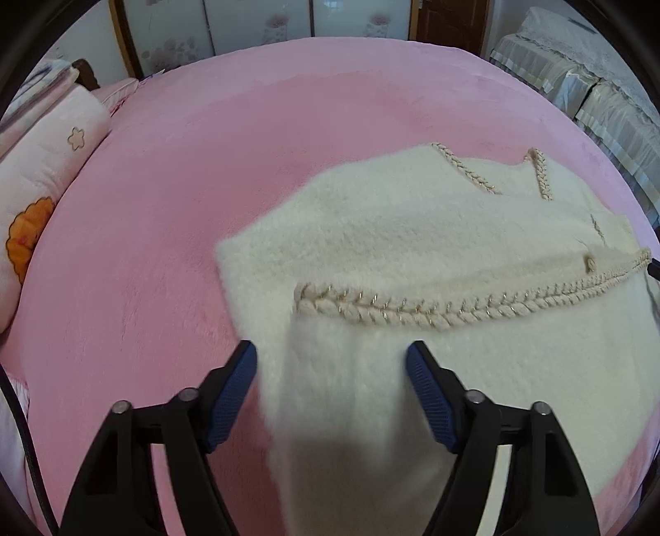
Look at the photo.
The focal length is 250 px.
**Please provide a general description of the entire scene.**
A cream, fluffy garment with braided trim lies on a pink, soft-looking bed surface. Two dark gripper fingers with blue pads extend into view from the bottom. Bedding with an orange decoration is at the left, and pale panels and a brown wooden door are visible in the background.

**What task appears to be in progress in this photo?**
A garment appears to be being folded on a bed.

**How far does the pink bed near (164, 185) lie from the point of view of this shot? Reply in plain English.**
About 24.6 cm.

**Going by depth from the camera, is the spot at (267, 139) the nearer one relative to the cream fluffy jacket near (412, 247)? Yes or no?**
no

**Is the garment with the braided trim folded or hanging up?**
Partly folded, lying flat

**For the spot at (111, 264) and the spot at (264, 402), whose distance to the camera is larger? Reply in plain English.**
The more distant is the spot at (111, 264).

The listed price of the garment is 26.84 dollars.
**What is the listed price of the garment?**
26.84 dollars

